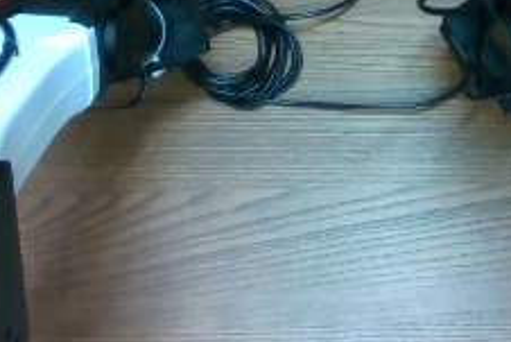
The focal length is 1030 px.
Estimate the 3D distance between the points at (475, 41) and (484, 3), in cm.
3.4
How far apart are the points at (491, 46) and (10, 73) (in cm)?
38.3
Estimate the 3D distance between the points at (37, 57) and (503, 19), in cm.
29.9
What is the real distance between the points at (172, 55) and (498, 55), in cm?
25.9
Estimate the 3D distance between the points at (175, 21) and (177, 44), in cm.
1.8
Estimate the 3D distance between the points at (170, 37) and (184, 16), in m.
0.020
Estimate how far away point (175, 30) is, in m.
0.829
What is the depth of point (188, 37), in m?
0.827
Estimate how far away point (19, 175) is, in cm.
54.1
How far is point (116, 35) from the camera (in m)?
0.664
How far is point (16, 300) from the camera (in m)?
0.490
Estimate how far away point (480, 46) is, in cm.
83.4
